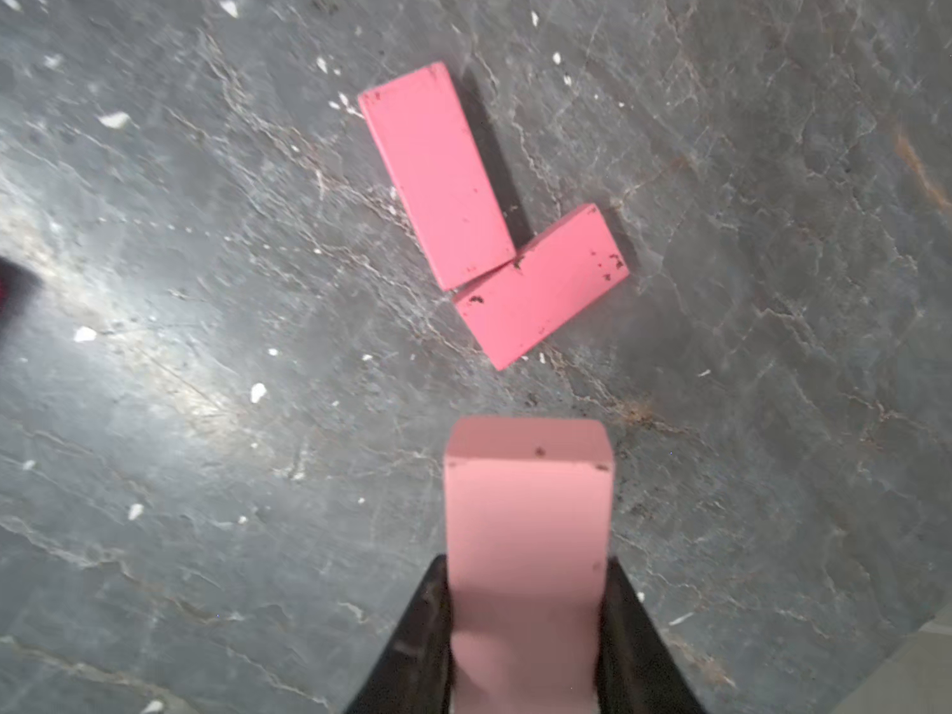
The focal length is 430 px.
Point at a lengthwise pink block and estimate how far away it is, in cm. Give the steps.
Location: (528, 471)
Edges: (447, 565), (605, 565)
Apparent size = 605 - 447 = 158 px
True size: about 2.9 cm
Distance = focal length * true size / apparent size = 430 * 2.9 / 158 = 7.9 cm
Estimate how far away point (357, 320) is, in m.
0.15
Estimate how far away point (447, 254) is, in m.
0.14
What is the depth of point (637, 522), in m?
0.20
